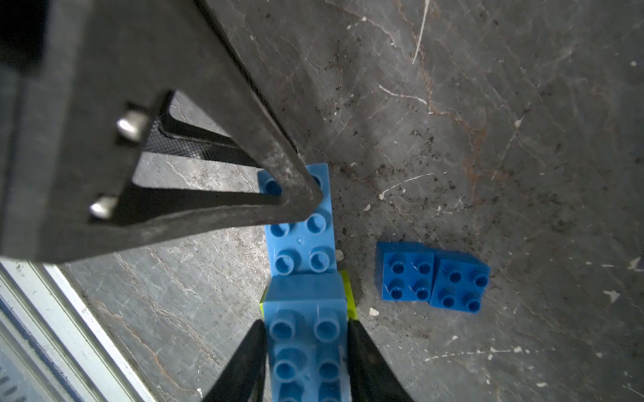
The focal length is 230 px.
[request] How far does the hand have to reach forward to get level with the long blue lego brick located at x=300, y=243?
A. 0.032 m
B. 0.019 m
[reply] B
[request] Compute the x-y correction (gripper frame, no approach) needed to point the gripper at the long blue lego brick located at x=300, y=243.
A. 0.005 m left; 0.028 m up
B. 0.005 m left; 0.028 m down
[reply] A
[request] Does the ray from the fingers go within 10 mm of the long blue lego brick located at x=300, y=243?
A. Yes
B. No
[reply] B
